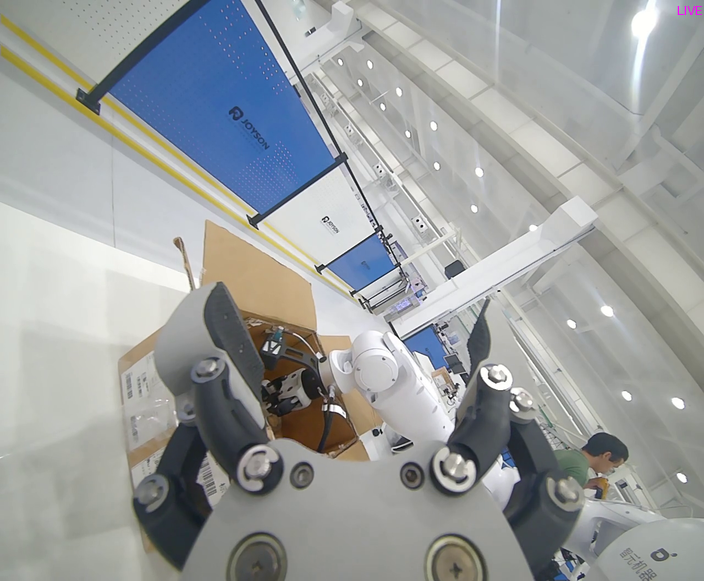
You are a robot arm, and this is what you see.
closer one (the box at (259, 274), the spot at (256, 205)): The box at (259, 274).
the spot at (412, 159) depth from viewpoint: 7.02 m.
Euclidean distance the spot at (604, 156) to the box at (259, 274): 6.10 m.
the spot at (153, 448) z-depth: 0.27 m.
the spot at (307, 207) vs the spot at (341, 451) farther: The spot at (307, 207).
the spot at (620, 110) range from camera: 3.59 m.
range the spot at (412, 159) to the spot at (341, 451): 7.77 m.
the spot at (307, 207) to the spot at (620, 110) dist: 5.03 m.
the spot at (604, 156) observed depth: 4.10 m.
